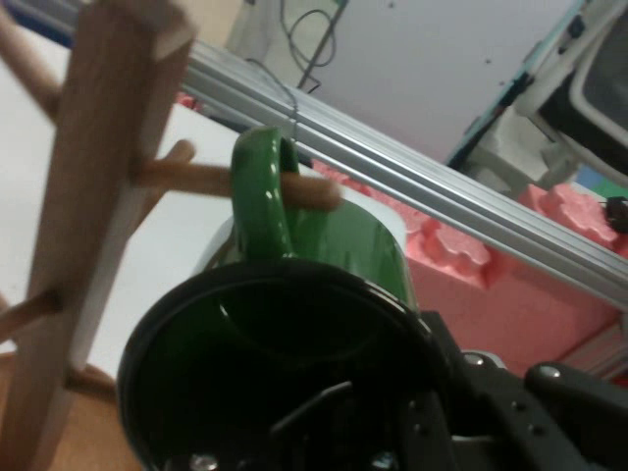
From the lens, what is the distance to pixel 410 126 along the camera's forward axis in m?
1.106

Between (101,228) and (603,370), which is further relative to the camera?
(603,370)

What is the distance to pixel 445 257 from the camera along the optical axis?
111.6 cm

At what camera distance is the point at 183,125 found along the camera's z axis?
2.063 ft

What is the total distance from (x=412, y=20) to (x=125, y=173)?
3.002 feet

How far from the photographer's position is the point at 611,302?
104.8 cm

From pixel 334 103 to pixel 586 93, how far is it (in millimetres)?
816

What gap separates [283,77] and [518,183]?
1308 mm

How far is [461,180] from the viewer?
0.974m

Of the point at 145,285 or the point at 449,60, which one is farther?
the point at 449,60

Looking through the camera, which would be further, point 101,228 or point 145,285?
point 145,285

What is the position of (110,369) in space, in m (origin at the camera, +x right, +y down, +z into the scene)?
(-0.144, 0.095, 0.422)

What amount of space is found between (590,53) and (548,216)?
0.654 metres

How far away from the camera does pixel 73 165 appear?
0.521 feet

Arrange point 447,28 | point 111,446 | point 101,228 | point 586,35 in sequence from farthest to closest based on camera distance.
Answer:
point 586,35, point 447,28, point 111,446, point 101,228

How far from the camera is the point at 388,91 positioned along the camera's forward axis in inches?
42.01

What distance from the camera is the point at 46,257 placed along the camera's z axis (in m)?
0.189

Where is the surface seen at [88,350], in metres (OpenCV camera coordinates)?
(-0.094, 0.049, 0.250)

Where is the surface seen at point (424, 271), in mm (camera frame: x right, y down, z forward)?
(207, 69, 1118)

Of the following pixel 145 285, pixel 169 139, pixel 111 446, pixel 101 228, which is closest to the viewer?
pixel 101 228

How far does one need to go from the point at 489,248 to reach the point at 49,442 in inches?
38.13

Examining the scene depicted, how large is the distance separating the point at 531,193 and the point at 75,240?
3.490 ft

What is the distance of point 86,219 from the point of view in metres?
0.172
